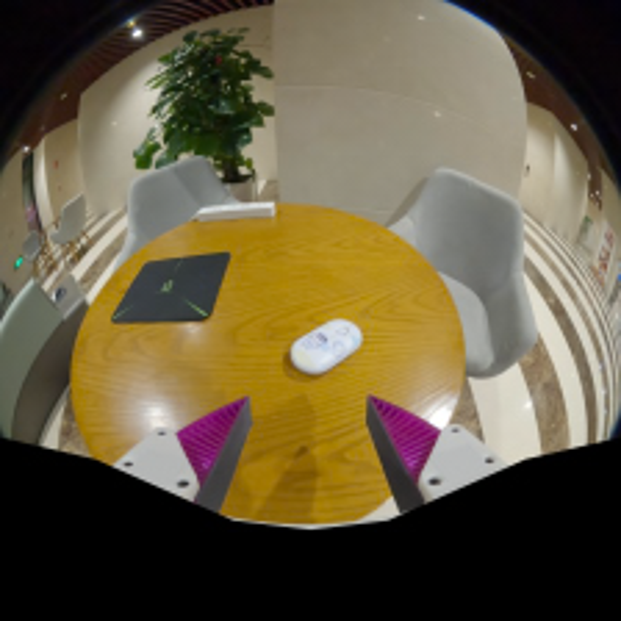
**Any round wooden table in view?**
Yes.

**Can you see a white computer mouse?**
Yes.

**Point to the dark mouse mat.**
170,286

